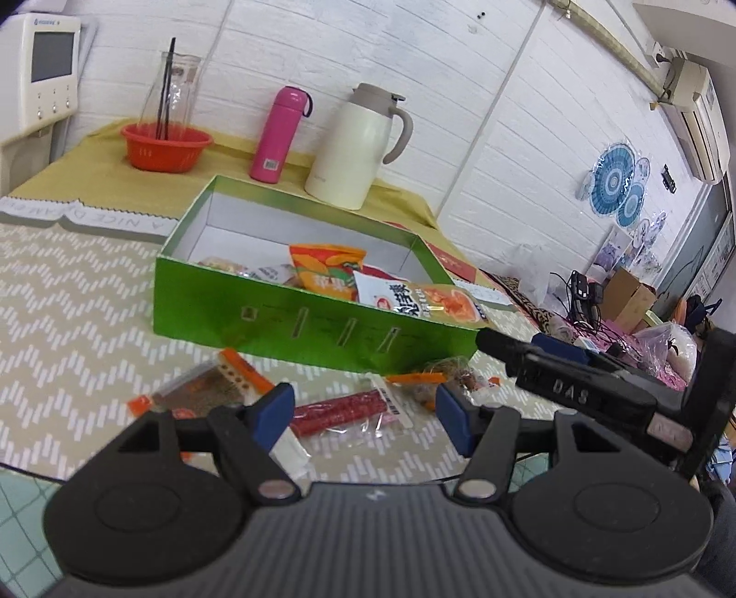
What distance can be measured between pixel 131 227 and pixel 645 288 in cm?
176.5

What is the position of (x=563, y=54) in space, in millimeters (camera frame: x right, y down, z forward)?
(529, -724, 680)

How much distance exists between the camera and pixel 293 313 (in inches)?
9.37

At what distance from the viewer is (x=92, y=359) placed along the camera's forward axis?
17.2 cm

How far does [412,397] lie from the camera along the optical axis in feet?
0.956

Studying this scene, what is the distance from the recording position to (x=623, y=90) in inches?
31.51

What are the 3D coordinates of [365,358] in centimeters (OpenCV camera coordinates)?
(-1.2, 4.3, 28.1)

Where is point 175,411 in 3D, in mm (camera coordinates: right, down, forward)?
(-125, 64, 175)

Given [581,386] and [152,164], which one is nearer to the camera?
[581,386]

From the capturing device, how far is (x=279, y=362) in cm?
26.1

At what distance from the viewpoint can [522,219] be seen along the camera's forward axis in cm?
101.3

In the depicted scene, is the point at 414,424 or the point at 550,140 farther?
the point at 550,140

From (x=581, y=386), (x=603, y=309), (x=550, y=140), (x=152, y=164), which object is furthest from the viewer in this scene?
(x=603, y=309)

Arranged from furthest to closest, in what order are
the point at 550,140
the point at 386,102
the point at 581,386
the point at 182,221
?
the point at 550,140
the point at 386,102
the point at 182,221
the point at 581,386

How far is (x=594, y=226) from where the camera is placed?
115.1cm

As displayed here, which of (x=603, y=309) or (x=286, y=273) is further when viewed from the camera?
(x=603, y=309)

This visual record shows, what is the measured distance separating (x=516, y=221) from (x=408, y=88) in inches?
21.70

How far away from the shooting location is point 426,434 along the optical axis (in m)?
0.262

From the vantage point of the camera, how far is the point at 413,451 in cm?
24.3

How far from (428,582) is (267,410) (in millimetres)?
85

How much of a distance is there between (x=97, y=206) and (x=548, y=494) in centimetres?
48.9

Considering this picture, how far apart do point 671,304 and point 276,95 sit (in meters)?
2.922

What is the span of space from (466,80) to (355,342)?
2.460ft
